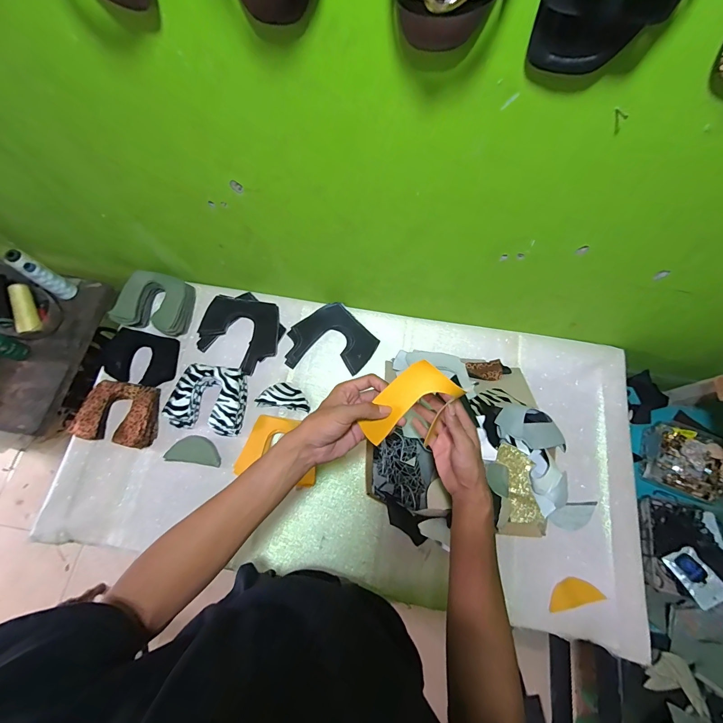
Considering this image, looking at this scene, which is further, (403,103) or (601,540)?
(601,540)

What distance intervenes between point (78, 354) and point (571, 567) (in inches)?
45.85

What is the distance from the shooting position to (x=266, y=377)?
78.4 centimetres

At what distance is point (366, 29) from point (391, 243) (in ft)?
1.036

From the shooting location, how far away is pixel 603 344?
2.624ft

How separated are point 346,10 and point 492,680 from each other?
679mm

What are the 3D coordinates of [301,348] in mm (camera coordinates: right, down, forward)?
(-144, -32, 808)

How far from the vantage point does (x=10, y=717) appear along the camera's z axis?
0.191 metres

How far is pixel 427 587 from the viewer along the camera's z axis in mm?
655

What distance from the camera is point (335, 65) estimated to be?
35.5 centimetres

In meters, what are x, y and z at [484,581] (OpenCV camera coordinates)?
(0.148, 0.265, 0.407)

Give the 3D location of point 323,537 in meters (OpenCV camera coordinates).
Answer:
(-0.076, 0.353, 0.679)

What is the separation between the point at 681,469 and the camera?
0.782 metres

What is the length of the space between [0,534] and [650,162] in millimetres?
2109

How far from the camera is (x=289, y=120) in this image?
16.88 inches

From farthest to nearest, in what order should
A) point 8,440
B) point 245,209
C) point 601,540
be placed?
point 8,440, point 601,540, point 245,209

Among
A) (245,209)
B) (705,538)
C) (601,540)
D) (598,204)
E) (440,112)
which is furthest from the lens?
(705,538)

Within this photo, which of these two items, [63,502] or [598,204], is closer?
[598,204]

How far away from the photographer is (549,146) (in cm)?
39.3

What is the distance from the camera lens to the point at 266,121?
0.431 metres

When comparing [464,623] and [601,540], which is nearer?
[464,623]

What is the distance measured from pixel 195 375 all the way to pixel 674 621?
44.86 inches

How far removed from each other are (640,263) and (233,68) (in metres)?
0.637
